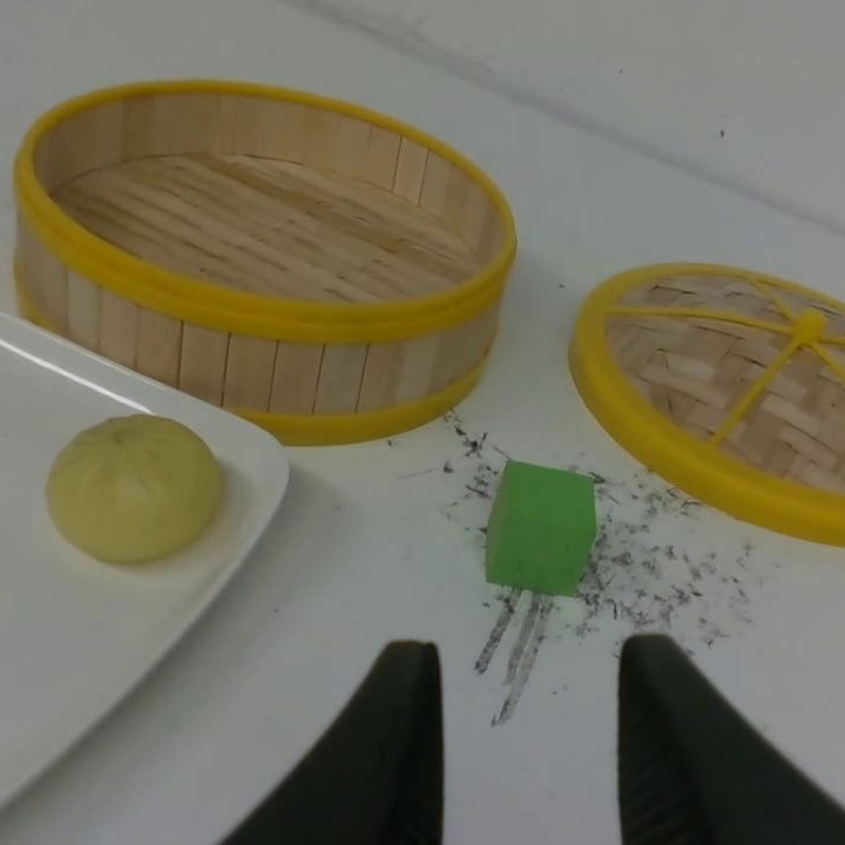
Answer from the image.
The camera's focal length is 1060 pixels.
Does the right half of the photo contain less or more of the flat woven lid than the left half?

more

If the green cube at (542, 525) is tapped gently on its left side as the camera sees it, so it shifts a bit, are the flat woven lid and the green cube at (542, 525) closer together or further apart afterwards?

closer together

